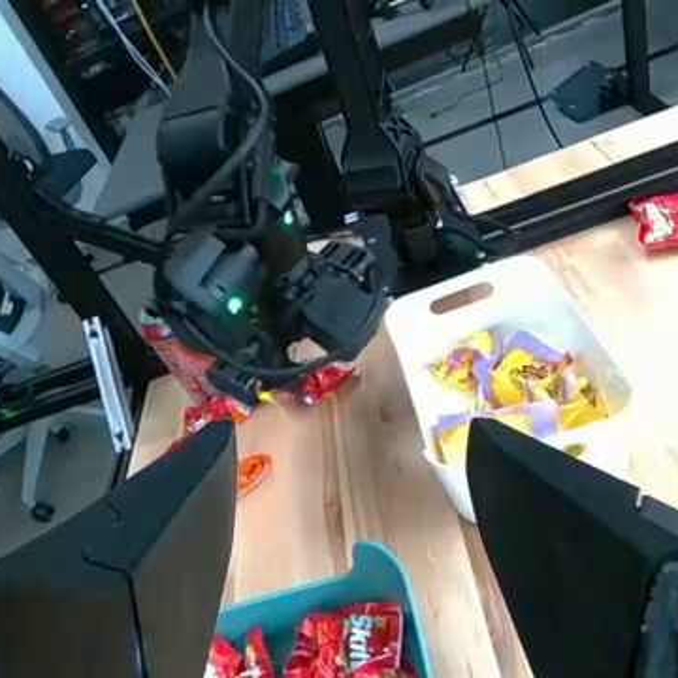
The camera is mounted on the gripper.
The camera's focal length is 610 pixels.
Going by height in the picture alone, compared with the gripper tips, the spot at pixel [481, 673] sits lower.
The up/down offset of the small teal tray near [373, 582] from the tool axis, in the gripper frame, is 22.3 cm down.
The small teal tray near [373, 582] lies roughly 30.9 cm from the fingertips.
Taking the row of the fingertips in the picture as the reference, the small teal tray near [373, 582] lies below it.
